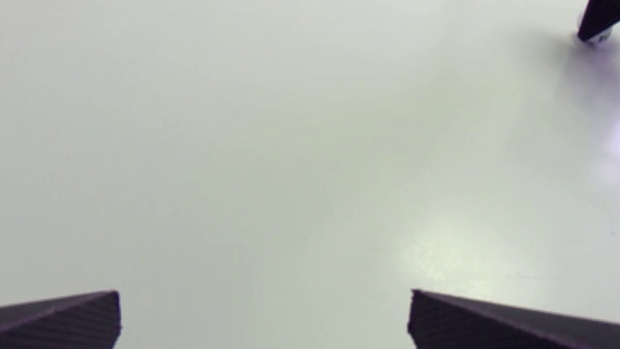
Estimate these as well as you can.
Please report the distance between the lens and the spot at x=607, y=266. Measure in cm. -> 29.8cm
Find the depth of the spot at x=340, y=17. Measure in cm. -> 48.0cm
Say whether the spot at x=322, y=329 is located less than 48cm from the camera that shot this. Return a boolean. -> true
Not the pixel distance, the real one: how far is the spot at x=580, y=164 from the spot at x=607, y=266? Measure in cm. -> 9.4cm
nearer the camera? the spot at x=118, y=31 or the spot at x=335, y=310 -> the spot at x=335, y=310
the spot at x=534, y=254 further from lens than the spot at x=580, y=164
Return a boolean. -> false
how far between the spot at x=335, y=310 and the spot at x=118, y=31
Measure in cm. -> 34.1cm
